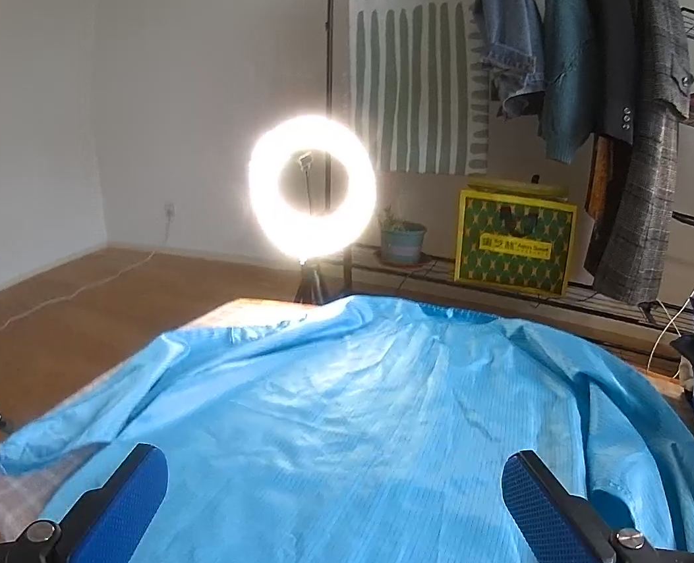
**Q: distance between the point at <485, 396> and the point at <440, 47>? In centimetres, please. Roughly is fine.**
103 centimetres

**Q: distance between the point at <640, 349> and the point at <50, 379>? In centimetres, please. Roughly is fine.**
191 centimetres

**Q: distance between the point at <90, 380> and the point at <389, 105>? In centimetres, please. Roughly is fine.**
127 centimetres

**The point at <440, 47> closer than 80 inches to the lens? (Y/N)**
Y

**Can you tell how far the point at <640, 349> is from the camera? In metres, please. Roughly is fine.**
1.04 metres

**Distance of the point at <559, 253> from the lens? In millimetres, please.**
1069 millimetres

